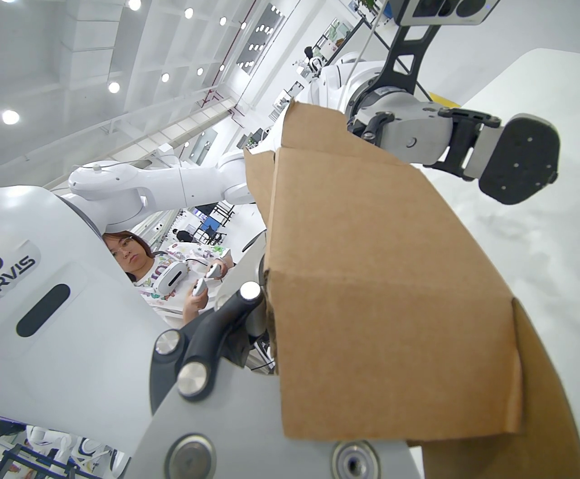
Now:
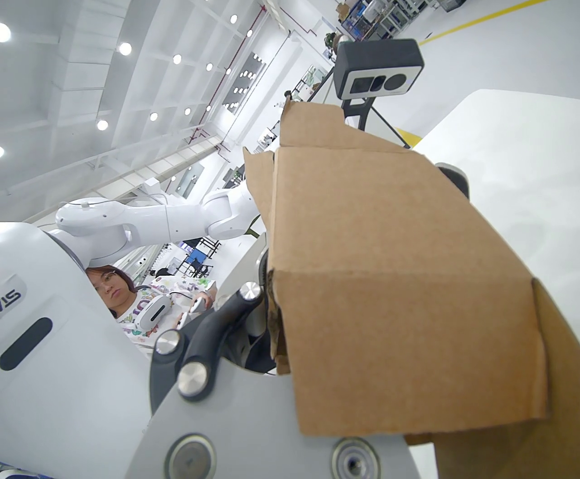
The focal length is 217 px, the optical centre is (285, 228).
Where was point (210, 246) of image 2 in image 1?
[223, 214]
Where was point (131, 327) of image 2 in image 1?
[150, 290]
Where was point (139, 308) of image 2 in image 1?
[157, 273]
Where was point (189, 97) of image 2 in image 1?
[202, 56]
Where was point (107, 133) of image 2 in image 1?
[119, 96]
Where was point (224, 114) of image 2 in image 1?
[238, 75]
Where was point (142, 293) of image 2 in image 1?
[159, 259]
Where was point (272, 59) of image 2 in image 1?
[292, 11]
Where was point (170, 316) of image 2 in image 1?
[187, 281]
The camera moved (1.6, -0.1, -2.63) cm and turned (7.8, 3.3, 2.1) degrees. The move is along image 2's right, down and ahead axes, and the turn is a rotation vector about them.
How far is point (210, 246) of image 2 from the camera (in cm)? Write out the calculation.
Same point in image 1: (223, 214)
Lens distortion: small
Corrected for the turn = (223, 214) rotated by (-7.8, -3.3, -2.1) degrees = (209, 246)
Parallax in x = 209 - 210 = -1 px, too small to triangulate
Depth by eye ≈ 566.5 cm
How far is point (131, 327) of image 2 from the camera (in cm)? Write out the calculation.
Same point in image 1: (150, 290)
Lens distortion: too large to triangulate
Depth by eye ≈ 78.2 cm
